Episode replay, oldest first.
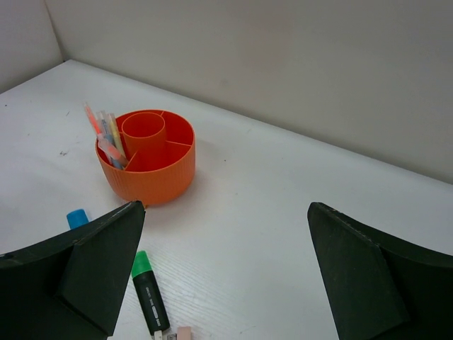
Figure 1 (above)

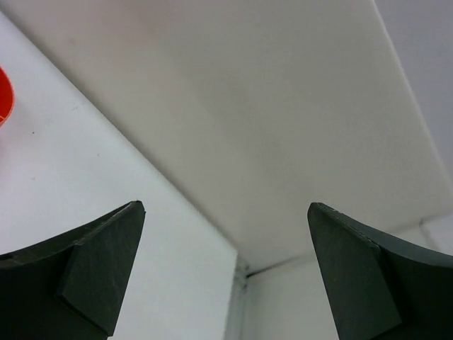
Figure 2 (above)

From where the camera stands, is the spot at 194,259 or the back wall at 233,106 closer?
The back wall at 233,106
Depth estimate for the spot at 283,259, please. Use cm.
~74.7 centimetres
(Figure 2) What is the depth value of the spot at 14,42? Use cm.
~48.8 centimetres
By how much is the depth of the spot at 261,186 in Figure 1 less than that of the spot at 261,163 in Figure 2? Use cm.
9.3 centimetres
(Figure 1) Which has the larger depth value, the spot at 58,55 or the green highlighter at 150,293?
The spot at 58,55
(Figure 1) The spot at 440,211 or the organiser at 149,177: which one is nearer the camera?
The organiser at 149,177
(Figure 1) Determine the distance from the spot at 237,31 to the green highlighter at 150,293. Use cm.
~47.0 centimetres
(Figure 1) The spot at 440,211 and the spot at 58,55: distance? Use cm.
~98.5 centimetres
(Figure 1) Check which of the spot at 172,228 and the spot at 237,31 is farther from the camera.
The spot at 237,31
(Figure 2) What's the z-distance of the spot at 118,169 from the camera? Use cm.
~56.0 centimetres
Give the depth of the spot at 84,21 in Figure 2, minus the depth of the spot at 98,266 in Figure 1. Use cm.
39.3 centimetres
